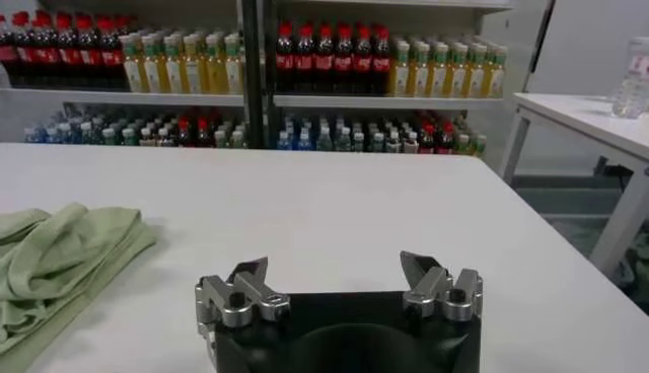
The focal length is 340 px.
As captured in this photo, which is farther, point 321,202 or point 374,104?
point 374,104

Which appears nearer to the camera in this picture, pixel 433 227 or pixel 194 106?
pixel 433 227

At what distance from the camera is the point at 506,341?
0.890ft

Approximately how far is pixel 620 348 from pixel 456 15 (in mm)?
1526

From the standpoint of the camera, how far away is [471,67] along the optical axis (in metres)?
1.238

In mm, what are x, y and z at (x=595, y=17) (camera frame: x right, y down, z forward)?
(1372, -886, 1712)

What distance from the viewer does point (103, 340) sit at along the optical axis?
0.846ft

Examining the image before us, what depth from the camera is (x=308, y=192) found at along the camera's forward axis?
47.0 cm

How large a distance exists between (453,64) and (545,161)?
52.23 inches

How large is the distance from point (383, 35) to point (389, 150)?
0.421m

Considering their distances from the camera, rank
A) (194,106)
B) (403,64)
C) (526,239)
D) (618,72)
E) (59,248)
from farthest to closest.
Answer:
(618,72), (194,106), (403,64), (526,239), (59,248)

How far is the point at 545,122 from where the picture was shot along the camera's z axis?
100.1 centimetres

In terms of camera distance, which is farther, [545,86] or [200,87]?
[545,86]

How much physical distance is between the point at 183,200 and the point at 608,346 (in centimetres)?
46.4

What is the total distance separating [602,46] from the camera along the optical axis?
177.5cm

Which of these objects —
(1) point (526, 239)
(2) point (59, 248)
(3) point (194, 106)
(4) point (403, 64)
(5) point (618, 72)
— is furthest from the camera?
(5) point (618, 72)

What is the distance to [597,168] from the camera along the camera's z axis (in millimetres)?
2140

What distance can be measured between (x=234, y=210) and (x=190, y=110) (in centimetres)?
118.0

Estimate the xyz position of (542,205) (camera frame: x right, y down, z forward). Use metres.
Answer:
(1.325, 0.091, 2.070)

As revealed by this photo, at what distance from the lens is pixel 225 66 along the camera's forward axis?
1216mm

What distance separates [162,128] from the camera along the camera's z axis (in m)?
1.389

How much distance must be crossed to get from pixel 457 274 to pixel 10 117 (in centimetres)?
171.3

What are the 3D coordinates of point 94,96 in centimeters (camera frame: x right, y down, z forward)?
(-84.8, -34.1, 121.1)
